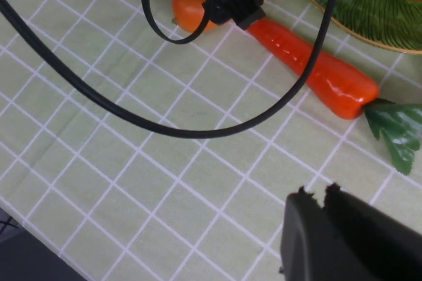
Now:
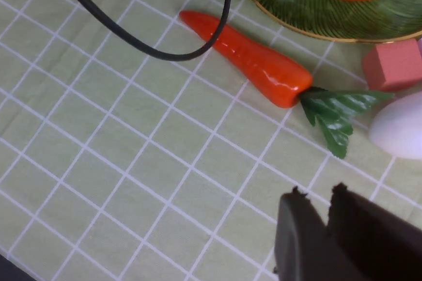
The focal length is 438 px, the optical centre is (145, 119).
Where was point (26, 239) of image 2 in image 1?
[78, 238]
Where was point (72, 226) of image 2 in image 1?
[124, 228]
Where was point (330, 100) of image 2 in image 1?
[397, 113]
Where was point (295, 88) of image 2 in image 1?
[360, 99]
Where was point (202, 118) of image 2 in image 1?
[259, 127]
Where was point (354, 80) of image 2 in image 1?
out of view
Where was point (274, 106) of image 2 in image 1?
[337, 118]
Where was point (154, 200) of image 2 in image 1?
[206, 208]
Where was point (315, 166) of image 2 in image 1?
[378, 183]
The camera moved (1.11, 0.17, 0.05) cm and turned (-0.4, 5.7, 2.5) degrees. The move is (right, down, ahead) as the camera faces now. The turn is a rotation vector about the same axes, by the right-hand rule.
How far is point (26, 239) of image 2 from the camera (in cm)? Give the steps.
Match in image 1: (78, 238)
Lens distortion: small
With the camera's turn undone = (78, 238) rotated by (0.4, -5.7, -2.5) degrees = (38, 241)
Disparity in x = 38 - 26 = 12 px
Pixels from centre = 38 - 145 = -107 px
Depth = (focal length × move right - pixels from centre × move ahead) / disparity = (438 × 1.11 - (-107) × 0.05) / 12 = (486.18 - (-5.35)) / 12 = 491.53 / 12 = 41.0 cm
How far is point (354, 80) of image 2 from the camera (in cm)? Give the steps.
Match in image 1: out of view, so can't triangulate
Estimated depth ≈ 41.9 cm
